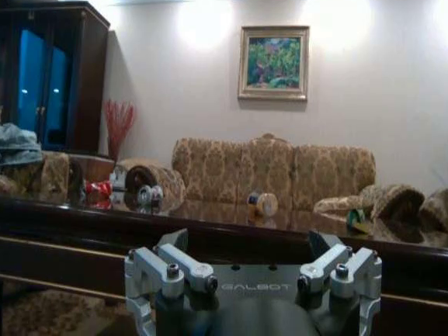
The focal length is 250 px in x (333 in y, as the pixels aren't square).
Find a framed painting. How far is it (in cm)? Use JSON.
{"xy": [273, 64], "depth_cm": 282.3}
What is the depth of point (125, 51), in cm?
318.2
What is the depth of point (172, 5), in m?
3.117
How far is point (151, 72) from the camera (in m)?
3.089
